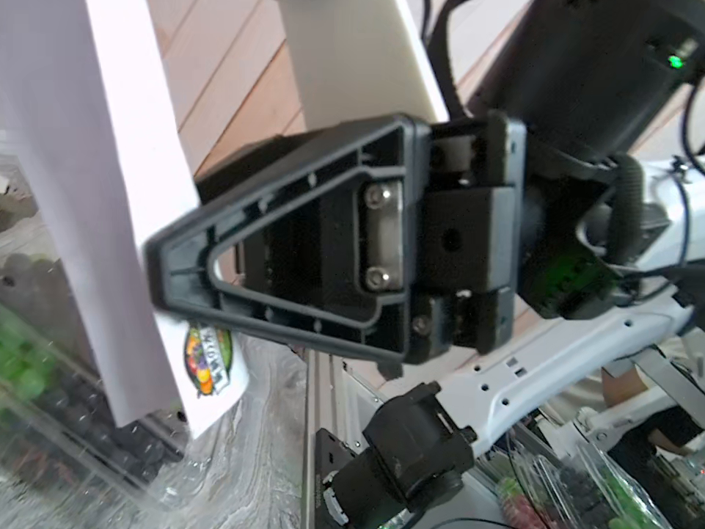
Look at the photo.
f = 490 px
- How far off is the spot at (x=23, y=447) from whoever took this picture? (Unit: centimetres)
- 24 centimetres
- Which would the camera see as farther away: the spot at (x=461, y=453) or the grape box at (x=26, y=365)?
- the spot at (x=461, y=453)
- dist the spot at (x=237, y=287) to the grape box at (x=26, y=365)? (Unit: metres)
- 0.22 metres
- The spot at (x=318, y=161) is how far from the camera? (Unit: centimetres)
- 13 centimetres
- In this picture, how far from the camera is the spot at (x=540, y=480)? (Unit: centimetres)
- 82 centimetres
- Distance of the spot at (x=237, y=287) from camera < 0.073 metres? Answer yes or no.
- no
